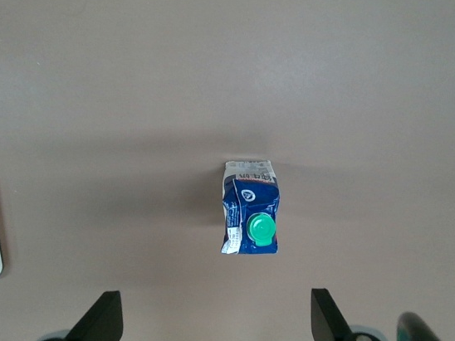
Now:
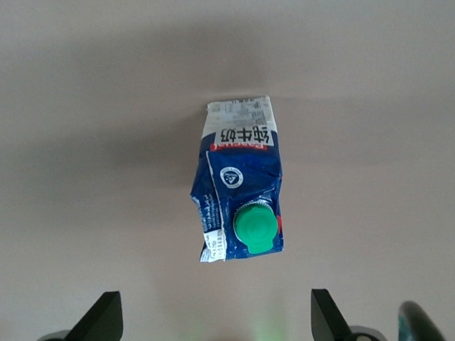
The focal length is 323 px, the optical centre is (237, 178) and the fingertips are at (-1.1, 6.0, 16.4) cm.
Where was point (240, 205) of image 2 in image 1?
[252, 213]
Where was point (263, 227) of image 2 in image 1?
[266, 228]
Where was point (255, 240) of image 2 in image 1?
[260, 236]
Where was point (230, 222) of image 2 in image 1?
[245, 223]
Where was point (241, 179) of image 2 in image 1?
[254, 197]
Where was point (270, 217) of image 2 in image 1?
[271, 222]
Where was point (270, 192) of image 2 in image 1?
[272, 207]
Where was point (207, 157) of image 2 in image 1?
[233, 182]
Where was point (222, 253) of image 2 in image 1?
[237, 244]
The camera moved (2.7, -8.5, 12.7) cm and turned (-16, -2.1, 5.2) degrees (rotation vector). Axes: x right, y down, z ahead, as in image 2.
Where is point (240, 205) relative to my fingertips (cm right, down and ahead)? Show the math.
In image 1: (252, 213)
Lens distortion: small
Corrected for the turn = (252, 213) rotated by (16, 2.1, -5.2) degrees = (263, 120)
Shift in y = 120 − 205 = -85 px
Pixels from centre = 120 − 178 = -58 px
Depth = (focal length × move down − pixels from centre × move ahead) / shift = (323 × (-8.5) − (-58) × 12.7) / (-85) = (-2745.5 − (-736.6)) / (-85) = -2008.9 / (-85) = 23.6 cm
Right of the camera = (x − centre x) × depth / focal length = (240 − 237) × 23.6 / 323 = 0.2 cm
Down from the camera = (y − centre y) × depth / focal length = (205 − 178) × 23.6 / 323 = 2.0 cm
Offset = (right, down, depth) − fingertips = (0.2, 2.0, 23.6) − (-1.1, 6.0, 16.4) = (1.3, -4.0, 7.2) cm
Between the fingers? no
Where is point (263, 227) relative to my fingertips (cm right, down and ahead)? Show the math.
In image 1: (266, 228)
Lens distortion: small
Corrected for the turn = (266, 228) rotated by (16, 2.1, -5.2) degrees = (278, 134)
Shift in y = 134 − 227 = -93 px
Pixels from centre = 134 − 178 = -44 px
Depth = (focal length × move down − pixels from centre × move ahead) / shift = (323 × (-8.5) − (-44) × 12.7) / (-93) = (-2745.5 − (-558.8)) / (-93) = -2186.7 / (-93) = 23.5 cm
Right of the camera = (x − centre x) × depth / focal length = (263 − 237) × 23.5 / 323 = 1.9 cm
Down from the camera = (y − centre y) × depth / focal length = (227 − 178) × 23.5 / 323 = 3.6 cm
Offset = (right, down, depth) − fingertips = (1.9, 3.6, 23.5) − (-1.1, 6.0, 16.4) = (3.0, -2.4, 7.1) cm
Between the fingers? no
